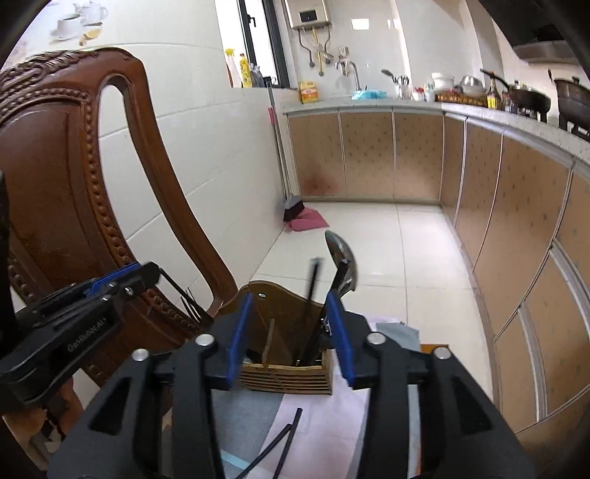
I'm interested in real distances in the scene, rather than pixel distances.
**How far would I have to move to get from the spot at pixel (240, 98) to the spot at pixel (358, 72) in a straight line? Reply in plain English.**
From the spot at pixel (240, 98) to the spot at pixel (358, 72) it is 124.4 cm.

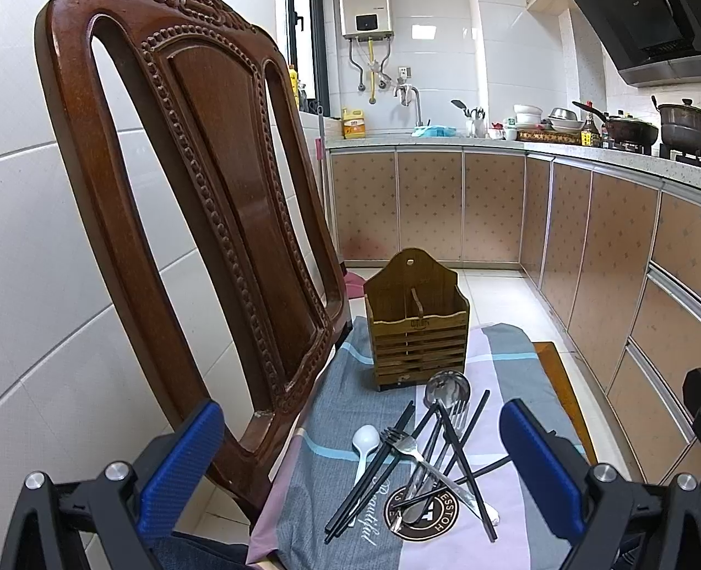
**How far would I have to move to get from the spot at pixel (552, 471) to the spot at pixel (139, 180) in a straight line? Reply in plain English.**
From the spot at pixel (552, 471) to the spot at pixel (139, 180) it is 78.0 cm.

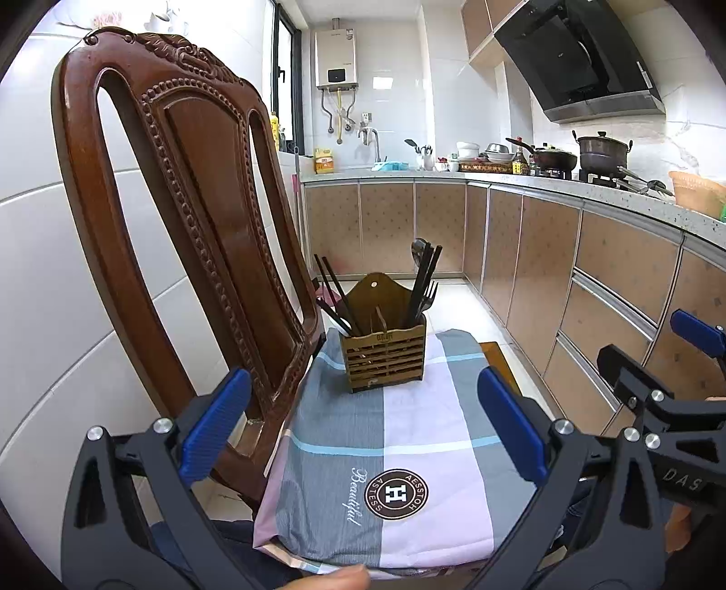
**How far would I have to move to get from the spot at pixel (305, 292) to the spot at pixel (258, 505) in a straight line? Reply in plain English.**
From the spot at pixel (305, 292) to the spot at pixel (258, 505) it is 39.7 cm.

